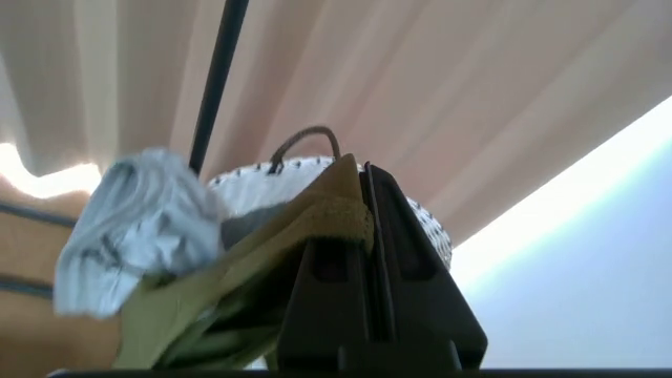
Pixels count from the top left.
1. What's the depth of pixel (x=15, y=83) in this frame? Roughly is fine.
627 mm.
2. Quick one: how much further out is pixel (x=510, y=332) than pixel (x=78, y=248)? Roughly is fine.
451 mm, approximately.
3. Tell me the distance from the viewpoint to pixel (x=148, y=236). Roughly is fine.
The camera is 366 mm from pixel (x=148, y=236).
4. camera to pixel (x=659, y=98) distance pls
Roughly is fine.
Maybe 643 mm.
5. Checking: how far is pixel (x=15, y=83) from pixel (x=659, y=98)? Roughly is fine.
Roughly 1223 mm.
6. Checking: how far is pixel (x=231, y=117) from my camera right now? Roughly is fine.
It's roughly 721 mm from the lens.
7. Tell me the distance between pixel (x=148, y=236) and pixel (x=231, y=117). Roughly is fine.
Looks like 410 mm.
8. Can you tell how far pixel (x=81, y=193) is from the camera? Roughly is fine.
It's about 776 mm away.
